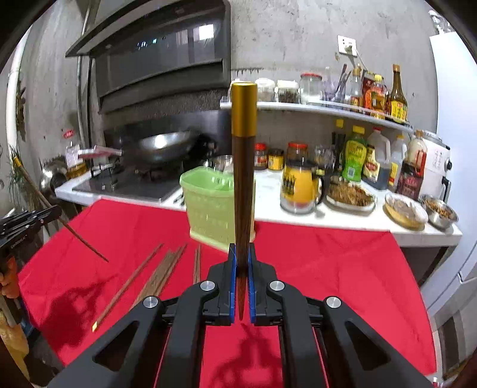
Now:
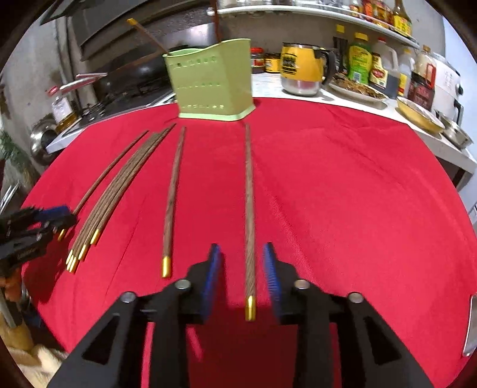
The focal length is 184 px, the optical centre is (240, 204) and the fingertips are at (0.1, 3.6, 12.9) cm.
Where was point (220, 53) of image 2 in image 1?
[230, 200]
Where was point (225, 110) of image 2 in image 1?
[230, 243]
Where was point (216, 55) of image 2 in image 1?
[226, 200]
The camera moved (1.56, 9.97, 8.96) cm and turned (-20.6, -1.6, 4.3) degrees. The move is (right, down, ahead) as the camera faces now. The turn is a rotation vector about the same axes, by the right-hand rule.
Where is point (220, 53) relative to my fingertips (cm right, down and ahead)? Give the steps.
Match in image 1: (230, 200)
Lens distortion: too large to triangulate
Depth: about 19.3 cm
Right of the camera: about -2.9 cm
Down from the camera: about -21.2 cm
From the fingertips = (right, down, depth) - fingertips = (-2.9, -21.2, 19.3) - (0.1, 3.6, 12.9) = (-3.0, -24.8, 6.4) cm
Between the fingers? no
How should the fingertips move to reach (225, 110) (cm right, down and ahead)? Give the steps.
Match in image 1: (230, 243)
Lens distortion: too large to triangulate
Depth: about 27.0 cm
Right of the camera: about -2.5 cm
Down from the camera: about -15.1 cm
From the fingertips = (right, down, depth) - fingertips = (-2.5, -15.1, 27.0) - (0.1, 3.6, 12.9) = (-2.6, -18.7, 14.1) cm
Between the fingers? no
